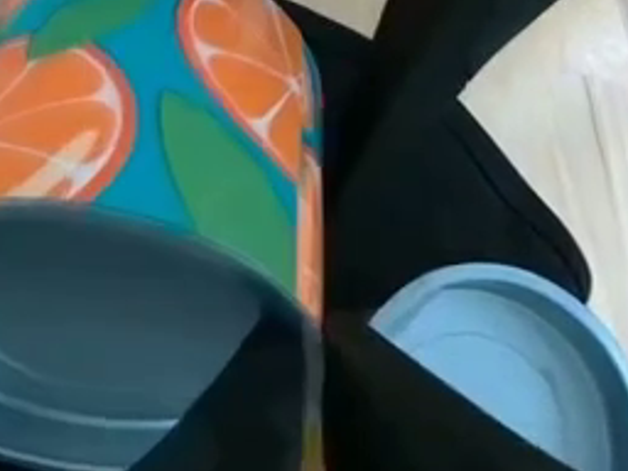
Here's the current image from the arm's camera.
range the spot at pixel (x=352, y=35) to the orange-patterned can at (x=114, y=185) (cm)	12
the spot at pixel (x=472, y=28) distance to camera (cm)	14
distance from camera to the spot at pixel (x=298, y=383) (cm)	8
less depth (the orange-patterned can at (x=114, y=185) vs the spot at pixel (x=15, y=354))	orange-patterned can at (x=114, y=185)
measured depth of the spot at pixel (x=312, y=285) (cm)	10
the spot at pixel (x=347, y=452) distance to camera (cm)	9
